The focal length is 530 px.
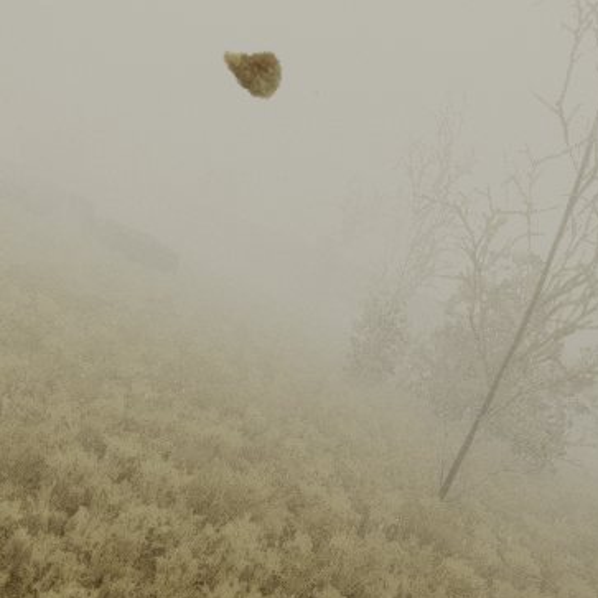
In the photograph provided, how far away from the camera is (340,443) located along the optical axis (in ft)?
41.6

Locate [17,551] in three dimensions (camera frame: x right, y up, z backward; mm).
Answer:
(-2663, -2390, -5310)

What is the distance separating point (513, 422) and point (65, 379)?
13.7m

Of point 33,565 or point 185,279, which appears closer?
point 33,565

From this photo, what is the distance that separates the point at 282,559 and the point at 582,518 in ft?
37.7

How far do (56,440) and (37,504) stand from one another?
117 cm

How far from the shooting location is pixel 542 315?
1754cm

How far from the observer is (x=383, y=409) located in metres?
16.7

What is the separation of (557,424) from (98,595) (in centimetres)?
1668

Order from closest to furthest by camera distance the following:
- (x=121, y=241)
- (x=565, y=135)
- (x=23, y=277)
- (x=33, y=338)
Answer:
(x=565, y=135), (x=33, y=338), (x=23, y=277), (x=121, y=241)

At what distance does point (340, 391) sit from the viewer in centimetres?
1768

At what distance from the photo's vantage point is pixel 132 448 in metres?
7.49

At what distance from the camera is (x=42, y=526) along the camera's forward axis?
5.78 m

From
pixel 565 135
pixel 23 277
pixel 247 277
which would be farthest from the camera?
pixel 247 277

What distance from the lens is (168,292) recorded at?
69.6ft

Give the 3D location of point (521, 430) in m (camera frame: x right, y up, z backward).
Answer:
(7.31, -4.30, -17.04)

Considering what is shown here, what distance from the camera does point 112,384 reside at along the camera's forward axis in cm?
1043

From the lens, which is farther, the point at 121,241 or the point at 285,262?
the point at 285,262

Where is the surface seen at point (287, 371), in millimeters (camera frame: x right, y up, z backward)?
(-297, -2138, -15858)

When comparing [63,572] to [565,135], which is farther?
[565,135]

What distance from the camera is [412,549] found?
8.09 meters
